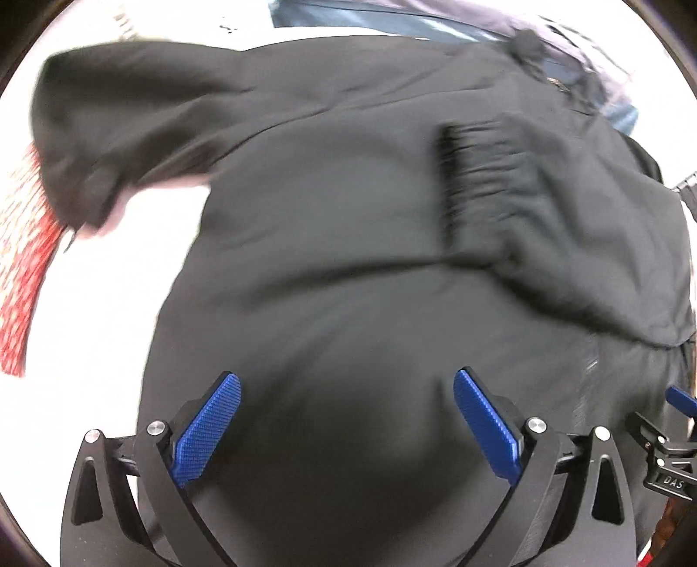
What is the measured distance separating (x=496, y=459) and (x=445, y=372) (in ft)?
0.238

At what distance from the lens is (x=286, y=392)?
0.131m

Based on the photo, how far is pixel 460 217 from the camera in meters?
0.156

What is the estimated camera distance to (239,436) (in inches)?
4.82

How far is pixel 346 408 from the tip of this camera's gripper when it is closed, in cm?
2.5

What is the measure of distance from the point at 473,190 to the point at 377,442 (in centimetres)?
16.5

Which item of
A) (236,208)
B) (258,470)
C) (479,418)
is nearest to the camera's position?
(479,418)

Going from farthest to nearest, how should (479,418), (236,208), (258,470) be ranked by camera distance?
(236,208) > (258,470) > (479,418)

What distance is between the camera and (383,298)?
151 mm

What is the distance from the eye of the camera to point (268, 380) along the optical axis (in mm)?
133

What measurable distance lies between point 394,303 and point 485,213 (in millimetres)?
87

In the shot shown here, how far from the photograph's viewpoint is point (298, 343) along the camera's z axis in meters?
0.140

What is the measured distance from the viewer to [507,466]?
57 mm

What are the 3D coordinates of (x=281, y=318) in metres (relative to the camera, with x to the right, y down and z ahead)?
(-0.037, 0.014, 0.146)

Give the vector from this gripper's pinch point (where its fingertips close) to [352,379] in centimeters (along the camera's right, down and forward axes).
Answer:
(0.3, 1.1, 0.4)

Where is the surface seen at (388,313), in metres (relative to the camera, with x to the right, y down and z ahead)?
(0.023, 0.012, 0.148)

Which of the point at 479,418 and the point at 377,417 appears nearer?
the point at 479,418

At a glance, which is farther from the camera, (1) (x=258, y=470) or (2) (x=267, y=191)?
(2) (x=267, y=191)

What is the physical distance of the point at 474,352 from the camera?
14.0cm

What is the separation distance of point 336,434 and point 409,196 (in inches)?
5.80

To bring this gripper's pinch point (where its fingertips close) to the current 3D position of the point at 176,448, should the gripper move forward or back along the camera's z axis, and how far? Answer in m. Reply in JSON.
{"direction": "back", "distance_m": 0.073}

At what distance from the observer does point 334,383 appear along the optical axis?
13.4cm

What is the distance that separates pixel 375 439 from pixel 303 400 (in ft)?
0.141

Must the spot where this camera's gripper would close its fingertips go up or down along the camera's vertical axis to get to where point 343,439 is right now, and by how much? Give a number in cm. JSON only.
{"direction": "down", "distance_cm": 4.1}

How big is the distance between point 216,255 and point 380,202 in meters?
0.111

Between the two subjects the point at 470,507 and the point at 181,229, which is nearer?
the point at 470,507

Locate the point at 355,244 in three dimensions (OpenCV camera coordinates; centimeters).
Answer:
(0.5, -2.8, 15.4)
